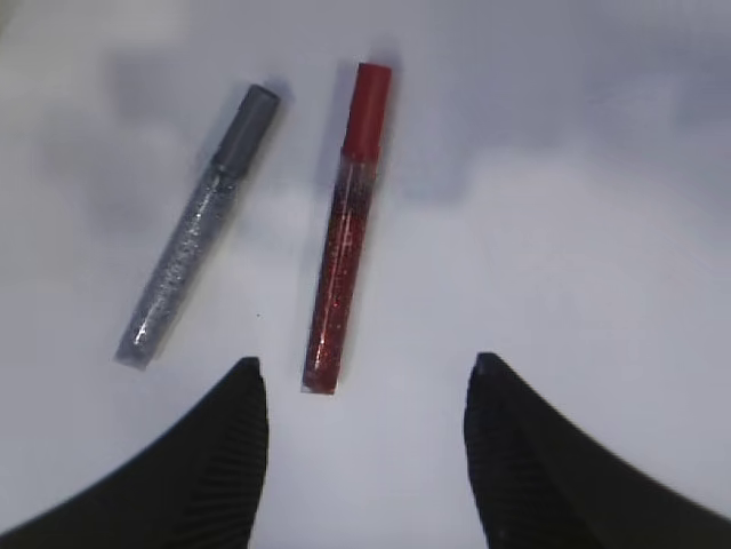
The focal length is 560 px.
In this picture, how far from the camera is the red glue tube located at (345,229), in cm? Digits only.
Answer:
20.7
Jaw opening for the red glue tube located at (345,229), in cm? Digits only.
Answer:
1.4
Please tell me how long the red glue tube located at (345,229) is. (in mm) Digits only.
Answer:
127
